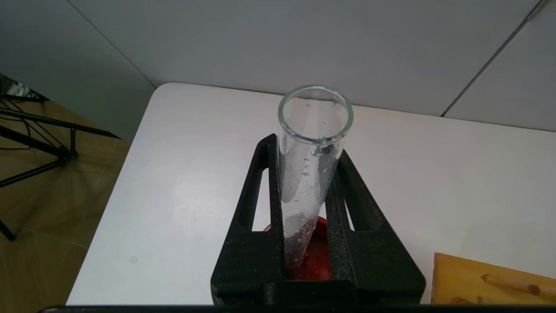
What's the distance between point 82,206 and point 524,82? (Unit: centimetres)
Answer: 152.0 centimetres
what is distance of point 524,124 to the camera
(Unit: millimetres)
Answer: 311 millimetres
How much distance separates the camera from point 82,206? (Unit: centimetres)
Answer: 125.7 centimetres
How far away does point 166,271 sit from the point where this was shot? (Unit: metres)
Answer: 0.326 metres
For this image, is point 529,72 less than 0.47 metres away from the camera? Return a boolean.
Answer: true
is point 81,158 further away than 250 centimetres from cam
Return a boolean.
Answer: false
